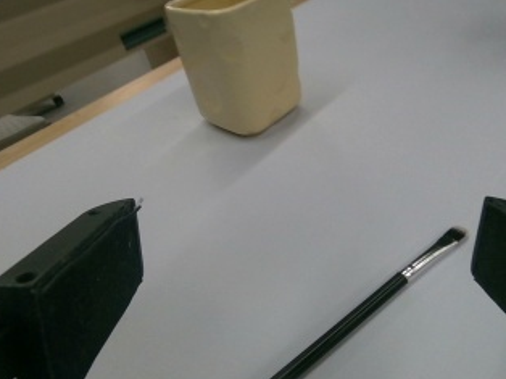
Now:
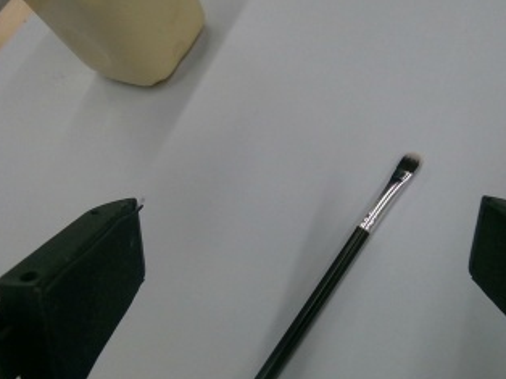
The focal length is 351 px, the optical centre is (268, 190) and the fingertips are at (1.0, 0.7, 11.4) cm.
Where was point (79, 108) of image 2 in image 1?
[180, 141]
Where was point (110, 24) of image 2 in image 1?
[234, 78]
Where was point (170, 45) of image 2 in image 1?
[269, 108]
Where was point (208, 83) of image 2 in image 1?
[290, 143]
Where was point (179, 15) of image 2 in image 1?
[283, 90]
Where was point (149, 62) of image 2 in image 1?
[249, 115]
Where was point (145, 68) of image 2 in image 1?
[245, 119]
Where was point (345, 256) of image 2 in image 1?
[381, 294]
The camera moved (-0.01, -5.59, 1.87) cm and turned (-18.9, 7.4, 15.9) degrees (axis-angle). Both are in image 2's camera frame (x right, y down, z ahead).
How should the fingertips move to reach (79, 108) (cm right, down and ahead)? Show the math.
Match in image 1: (180, 141)
Lens distortion: small
Without the rotation = (180, 141) rotated by (18.9, -7.4, -15.9) degrees = (89, 47)
Parallax in y = 47 − 108 = -61 px
Pixels from centre = 47 − 190 = -143 px
Depth = (focal length × move down − pixels from centre × move ahead) ÷ parallax = (351 × (-5.59) − (-143) × 1.87) ÷ (-61) = (-1962.09 − (-267.41)) ÷ (-61) = -1694.68 ÷ (-61) = 27.8 cm
Right of the camera = (x − centre x) × depth ÷ focal length = (79 − 268) × 27.8 ÷ 351 = -15.0 cm
Down from the camera = (y − centre y) × depth ÷ focal length = (108 − 190) × 27.8 ÷ 351 = -6.5 cm
From the fingertips = (right, down, depth) − fingertips = (-15.0, -6.5, 27.8) − (1.0, 0.7, 11.4) = (-16.0, -7.2, 16.4) cm
Is that point where the fingertips would close? no
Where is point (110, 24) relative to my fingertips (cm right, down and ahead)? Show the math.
Match in image 1: (234, 78)
Lens distortion: small
Without the rotation = (234, 78) rotated by (18.9, -7.4, -15.9) degrees = (123, -50)
Parallax in y = -50 − 24 = -74 px
Pixels from centre = -50 − 190 = -240 px
Depth = (focal length × move down − pixels from centre × move ahead) ÷ parallax = (351 × (-5.59) − (-240) × 1.87) ÷ (-74) = (-1962.09 − (-448.8)) ÷ (-74) = -1513.29 ÷ (-74) = 20.4 cm
Right of the camera = (x − centre x) × depth ÷ focal length = (110 − 268) × 20.4 ÷ 351 = -9.2 cm
Down from the camera = (y − centre y) × depth ÷ focal length = (24 − 190) × 20.4 ÷ 351 = -9.6 cm
From the fingertips = (right, down, depth) − fingertips = (-9.2, -9.6, 20.4) − (1.0, 0.7, 11.4) = (-10.2, -10.3, 9.0) cm
Is that point where the fingertips would close? no
